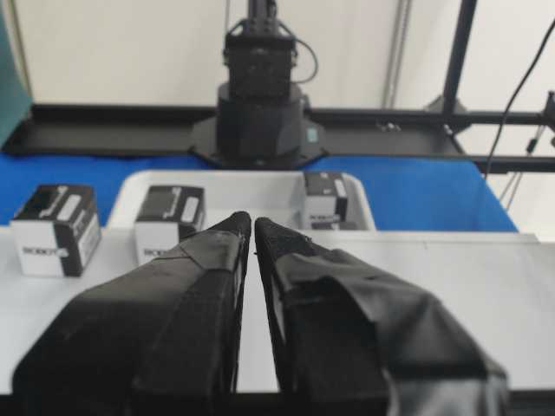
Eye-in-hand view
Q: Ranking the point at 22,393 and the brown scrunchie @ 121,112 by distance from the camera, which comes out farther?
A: I don't see a brown scrunchie.
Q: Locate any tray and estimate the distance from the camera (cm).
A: 261,181, 62.4 cm
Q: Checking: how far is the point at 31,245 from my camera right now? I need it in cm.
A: 41.7 cm
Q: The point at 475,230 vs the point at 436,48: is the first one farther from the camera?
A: nope
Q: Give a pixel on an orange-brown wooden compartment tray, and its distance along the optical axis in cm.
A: There isn't an orange-brown wooden compartment tray in this view.
